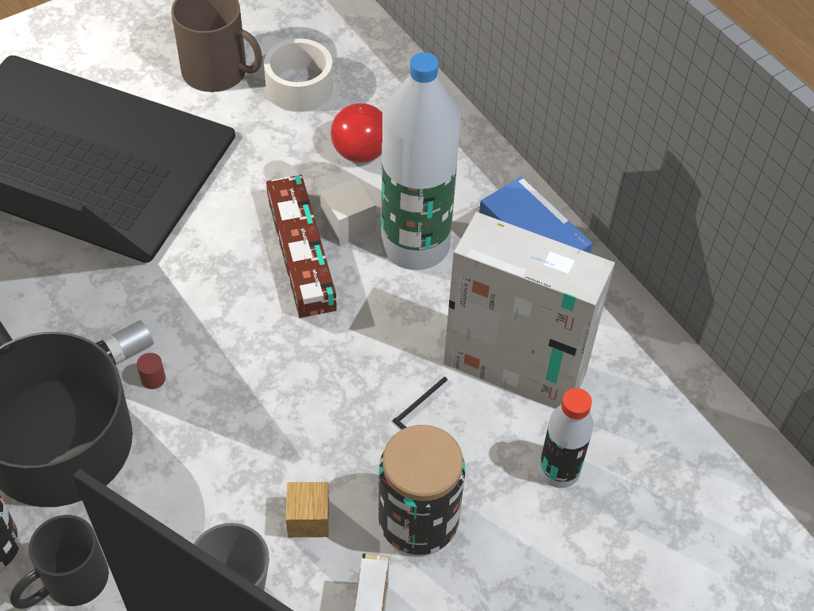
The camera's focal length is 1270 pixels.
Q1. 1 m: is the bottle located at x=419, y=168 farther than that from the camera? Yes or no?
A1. yes

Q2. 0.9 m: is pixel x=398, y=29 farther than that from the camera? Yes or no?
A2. yes

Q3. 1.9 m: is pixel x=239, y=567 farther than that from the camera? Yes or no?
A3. no

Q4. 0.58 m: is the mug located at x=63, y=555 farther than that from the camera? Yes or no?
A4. yes

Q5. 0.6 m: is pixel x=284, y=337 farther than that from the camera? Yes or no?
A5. yes

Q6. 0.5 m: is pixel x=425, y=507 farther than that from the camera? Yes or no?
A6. yes

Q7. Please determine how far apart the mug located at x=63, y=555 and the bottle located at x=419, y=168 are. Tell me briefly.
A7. About 0.57 m, straight-line.

